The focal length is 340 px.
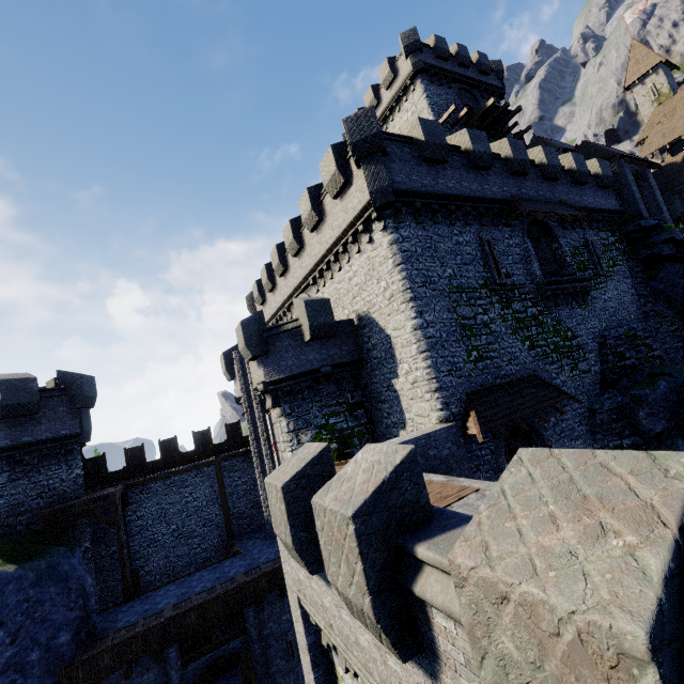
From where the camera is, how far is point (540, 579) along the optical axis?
212 cm

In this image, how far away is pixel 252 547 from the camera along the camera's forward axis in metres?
19.0

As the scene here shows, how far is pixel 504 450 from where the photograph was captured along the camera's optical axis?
1431 centimetres

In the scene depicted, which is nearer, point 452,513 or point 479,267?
point 452,513

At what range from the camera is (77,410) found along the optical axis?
60.2 ft

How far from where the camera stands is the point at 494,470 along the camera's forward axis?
42.4 feet

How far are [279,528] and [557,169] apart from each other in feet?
74.4

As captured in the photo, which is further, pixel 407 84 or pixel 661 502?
pixel 407 84

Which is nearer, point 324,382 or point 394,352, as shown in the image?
point 394,352

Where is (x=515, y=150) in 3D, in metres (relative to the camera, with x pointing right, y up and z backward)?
(8.95, 9.89, -17.62)

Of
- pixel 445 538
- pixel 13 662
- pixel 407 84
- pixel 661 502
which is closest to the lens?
pixel 661 502

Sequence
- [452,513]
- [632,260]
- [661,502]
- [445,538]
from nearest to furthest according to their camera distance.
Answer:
[661,502] → [445,538] → [452,513] → [632,260]

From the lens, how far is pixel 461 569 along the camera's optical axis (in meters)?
2.59

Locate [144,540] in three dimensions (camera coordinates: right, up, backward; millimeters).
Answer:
(-11324, -11385, -19641)

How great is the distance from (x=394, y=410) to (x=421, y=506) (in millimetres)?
10620

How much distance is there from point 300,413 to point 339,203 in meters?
10.1

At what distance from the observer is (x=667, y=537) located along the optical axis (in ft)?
6.27

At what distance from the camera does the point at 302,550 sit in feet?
21.8

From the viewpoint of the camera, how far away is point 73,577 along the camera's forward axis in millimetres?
14180

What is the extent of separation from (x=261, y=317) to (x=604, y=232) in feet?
72.4

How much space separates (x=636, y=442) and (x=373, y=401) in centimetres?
1211

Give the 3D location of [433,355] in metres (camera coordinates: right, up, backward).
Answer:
(3.50, -0.51, -13.11)

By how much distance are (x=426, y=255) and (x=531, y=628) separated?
43.9 feet
